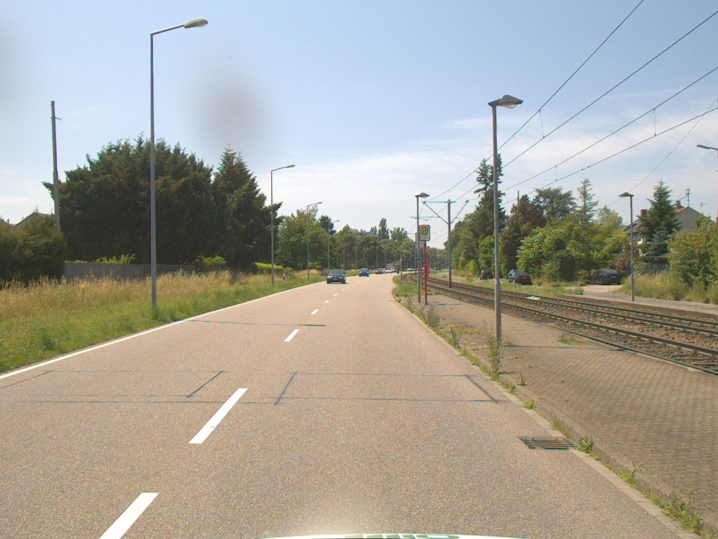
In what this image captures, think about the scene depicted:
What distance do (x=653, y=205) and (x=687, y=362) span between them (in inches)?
2490

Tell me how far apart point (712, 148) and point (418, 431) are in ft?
128

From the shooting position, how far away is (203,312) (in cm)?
2502

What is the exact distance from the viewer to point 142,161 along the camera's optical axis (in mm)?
54478

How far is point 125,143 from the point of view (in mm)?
55797

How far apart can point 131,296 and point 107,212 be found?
1086 inches

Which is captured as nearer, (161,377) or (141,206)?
(161,377)

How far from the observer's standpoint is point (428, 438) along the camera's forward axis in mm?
6786

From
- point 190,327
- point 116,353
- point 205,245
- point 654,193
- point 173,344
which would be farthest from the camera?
point 654,193

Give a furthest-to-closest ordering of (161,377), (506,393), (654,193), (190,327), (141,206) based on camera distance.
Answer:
(654,193) > (141,206) > (190,327) > (161,377) > (506,393)

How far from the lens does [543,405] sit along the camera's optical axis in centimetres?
825

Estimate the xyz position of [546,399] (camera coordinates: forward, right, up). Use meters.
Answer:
(8.42, 2.19, -1.45)

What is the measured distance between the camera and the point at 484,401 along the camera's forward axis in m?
8.67

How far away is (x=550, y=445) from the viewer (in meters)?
6.76

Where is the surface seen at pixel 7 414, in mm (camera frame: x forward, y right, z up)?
(7853, -3790, -1487)

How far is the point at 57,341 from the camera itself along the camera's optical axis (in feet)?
42.9

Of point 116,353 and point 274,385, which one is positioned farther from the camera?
point 116,353

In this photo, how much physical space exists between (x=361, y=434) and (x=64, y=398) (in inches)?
152

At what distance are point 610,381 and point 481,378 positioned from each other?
1911 mm

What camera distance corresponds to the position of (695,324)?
70.6 feet

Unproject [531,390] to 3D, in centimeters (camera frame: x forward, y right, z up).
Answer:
(897, 213, -143)

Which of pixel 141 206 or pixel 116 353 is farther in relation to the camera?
pixel 141 206

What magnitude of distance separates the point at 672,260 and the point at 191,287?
28.0 meters
